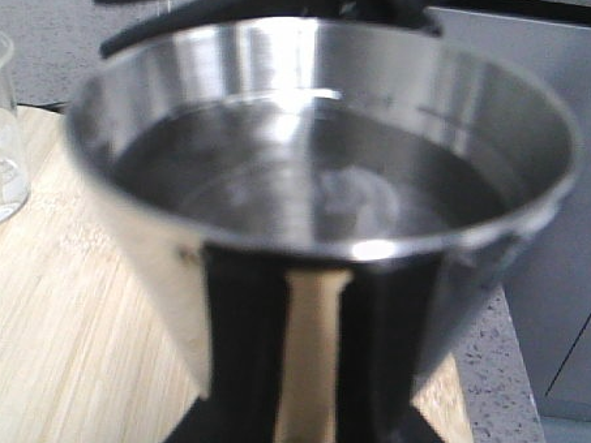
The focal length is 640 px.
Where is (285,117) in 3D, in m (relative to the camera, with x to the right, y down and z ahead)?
(-0.002, -0.016, 0.097)

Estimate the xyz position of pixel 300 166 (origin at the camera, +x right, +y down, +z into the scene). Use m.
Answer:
(0.001, -0.008, 0.098)

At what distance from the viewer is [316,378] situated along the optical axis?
62 millimetres

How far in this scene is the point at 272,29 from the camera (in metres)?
0.09

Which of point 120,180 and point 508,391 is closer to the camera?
point 120,180

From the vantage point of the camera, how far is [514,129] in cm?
8.3

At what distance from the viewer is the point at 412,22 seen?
0.603 feet

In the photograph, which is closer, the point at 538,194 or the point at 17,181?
the point at 538,194

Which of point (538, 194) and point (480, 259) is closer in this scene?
point (480, 259)

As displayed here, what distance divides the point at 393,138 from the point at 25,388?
14.2cm

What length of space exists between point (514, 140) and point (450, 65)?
0.046 ft

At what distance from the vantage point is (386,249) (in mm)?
50

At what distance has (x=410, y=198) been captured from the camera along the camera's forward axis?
0.314 ft

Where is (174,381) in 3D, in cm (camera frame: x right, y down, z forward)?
(-3.6, 4.8, 19.3)

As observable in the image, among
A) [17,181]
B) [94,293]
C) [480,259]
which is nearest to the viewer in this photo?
[480,259]

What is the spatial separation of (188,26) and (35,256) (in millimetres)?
99

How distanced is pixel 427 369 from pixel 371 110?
4.3 cm

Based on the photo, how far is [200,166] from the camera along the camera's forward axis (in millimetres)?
93

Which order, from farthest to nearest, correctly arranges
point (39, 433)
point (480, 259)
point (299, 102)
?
point (39, 433), point (299, 102), point (480, 259)

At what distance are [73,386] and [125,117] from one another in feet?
0.43

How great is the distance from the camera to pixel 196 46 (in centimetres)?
8.9

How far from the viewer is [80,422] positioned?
0.589 feet
